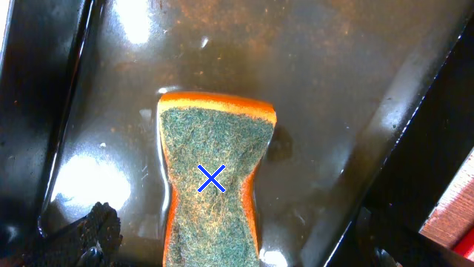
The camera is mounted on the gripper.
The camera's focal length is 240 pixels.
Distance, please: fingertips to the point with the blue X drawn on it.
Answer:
About 3.2 cm.
